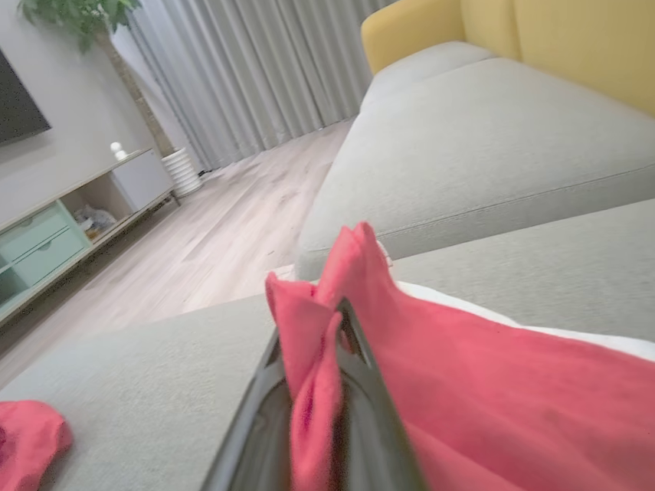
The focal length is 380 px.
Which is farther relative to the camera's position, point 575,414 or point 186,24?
point 186,24

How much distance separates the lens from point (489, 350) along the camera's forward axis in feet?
0.588

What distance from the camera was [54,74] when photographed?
2629 mm

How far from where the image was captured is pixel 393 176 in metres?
0.635

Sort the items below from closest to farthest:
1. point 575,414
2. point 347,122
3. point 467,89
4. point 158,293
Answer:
point 575,414 < point 467,89 < point 158,293 < point 347,122

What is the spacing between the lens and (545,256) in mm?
304

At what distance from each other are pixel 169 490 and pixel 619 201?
1.791ft

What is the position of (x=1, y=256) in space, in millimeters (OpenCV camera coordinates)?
(-1589, 52, 1760)

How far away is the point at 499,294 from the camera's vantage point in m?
0.277

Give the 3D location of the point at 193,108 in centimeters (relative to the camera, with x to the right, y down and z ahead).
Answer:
(-130.0, -132.4, 373.5)

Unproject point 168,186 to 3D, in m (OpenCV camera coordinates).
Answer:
(-1.234, -0.455, 2.933)

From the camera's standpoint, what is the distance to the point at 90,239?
94.01 inches

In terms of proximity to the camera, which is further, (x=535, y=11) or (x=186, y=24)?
(x=186, y=24)

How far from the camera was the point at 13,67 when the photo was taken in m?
2.301

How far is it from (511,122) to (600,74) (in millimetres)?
257

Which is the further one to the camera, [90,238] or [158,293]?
[90,238]

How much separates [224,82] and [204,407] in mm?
3778

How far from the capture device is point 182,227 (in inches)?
95.74

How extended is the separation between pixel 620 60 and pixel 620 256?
0.567 m

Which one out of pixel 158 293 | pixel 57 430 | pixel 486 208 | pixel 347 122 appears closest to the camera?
pixel 57 430

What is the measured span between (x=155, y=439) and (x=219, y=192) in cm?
281.2

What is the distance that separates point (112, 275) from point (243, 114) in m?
2.160

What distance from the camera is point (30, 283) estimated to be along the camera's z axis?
1846mm
